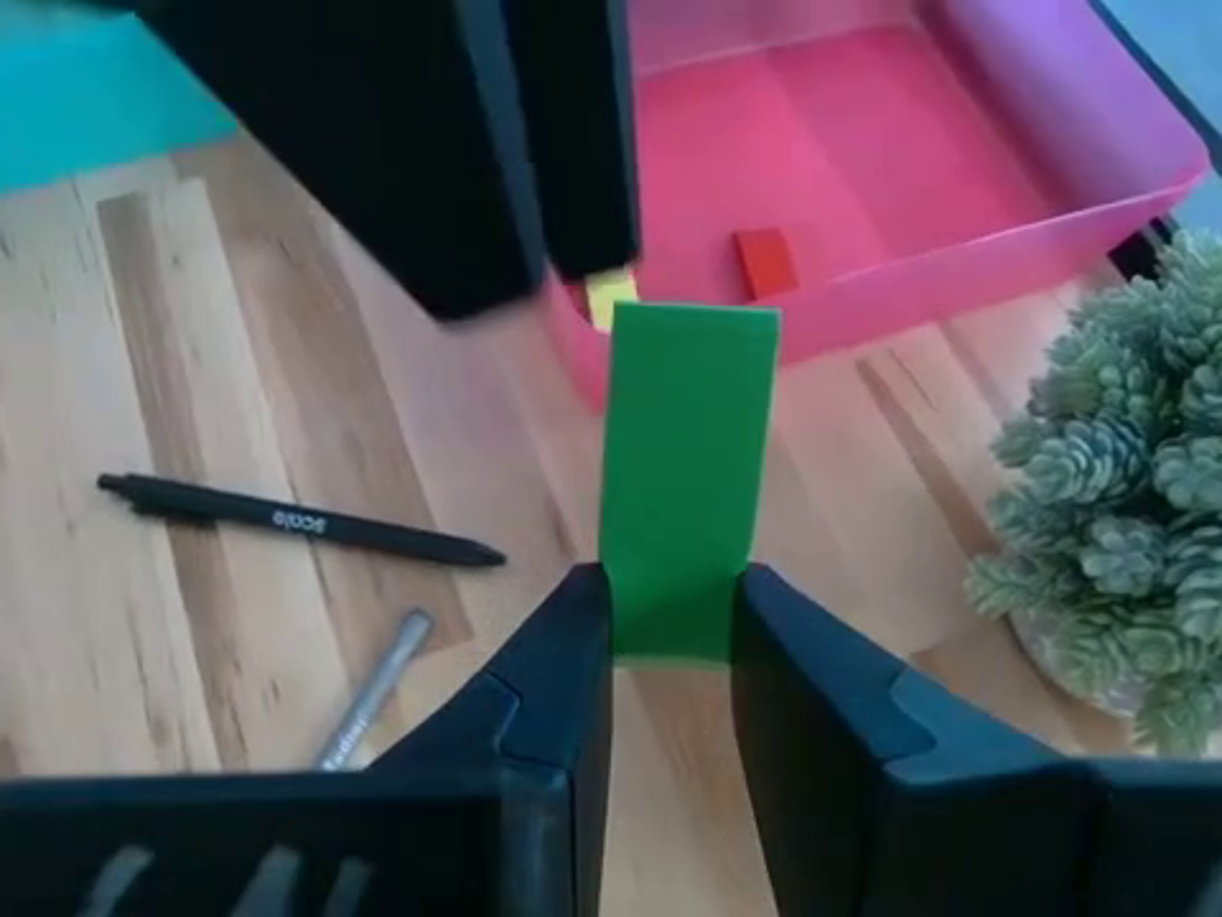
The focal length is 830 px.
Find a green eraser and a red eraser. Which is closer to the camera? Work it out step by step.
Green eraser: pixel (678, 475), depth ≈ 10.0 cm
Red eraser: pixel (765, 258), depth ≈ 34.8 cm
Depths: 10.0 < 34.8
Closer to the camera: green eraser
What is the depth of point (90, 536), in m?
0.287
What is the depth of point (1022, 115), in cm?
38.5
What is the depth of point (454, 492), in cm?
30.4
